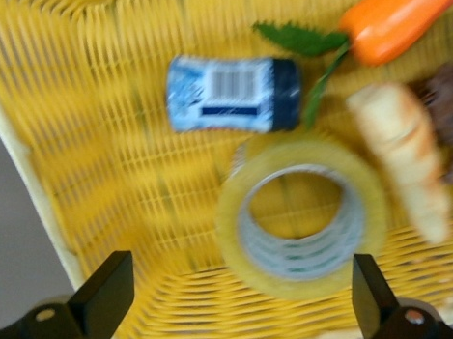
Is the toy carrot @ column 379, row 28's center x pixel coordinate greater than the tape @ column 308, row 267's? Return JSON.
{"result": "yes"}
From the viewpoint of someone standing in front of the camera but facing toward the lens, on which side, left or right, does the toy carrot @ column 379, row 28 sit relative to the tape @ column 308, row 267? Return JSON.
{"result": "left"}
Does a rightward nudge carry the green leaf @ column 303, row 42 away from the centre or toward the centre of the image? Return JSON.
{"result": "away from the centre"}
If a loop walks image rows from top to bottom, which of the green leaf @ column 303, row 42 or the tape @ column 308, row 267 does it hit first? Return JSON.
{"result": "the green leaf"}
